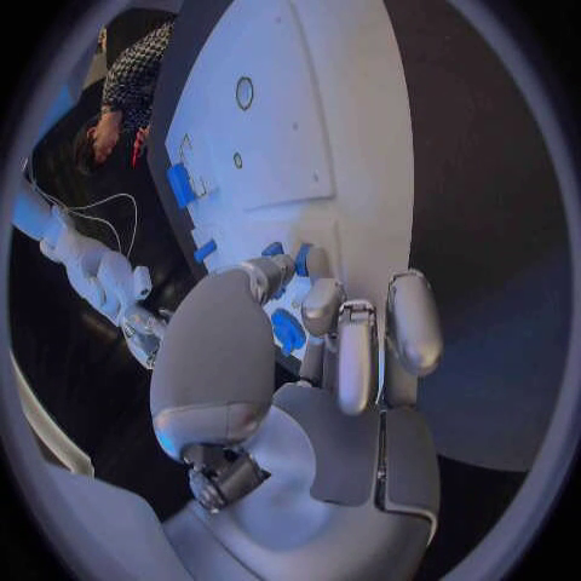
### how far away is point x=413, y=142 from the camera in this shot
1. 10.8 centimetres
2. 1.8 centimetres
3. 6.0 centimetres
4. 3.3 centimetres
3. 6.0 centimetres

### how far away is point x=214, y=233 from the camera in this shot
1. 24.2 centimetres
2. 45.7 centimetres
1. 24.2 centimetres

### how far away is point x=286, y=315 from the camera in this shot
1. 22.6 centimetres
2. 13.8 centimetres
1. 22.6 centimetres

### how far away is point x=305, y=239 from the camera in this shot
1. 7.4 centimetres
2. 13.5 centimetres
2. 13.5 centimetres

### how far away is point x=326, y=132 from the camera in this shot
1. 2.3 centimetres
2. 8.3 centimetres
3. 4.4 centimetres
2. 8.3 centimetres

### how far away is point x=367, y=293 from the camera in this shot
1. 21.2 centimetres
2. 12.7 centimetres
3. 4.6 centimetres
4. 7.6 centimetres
2. 12.7 centimetres

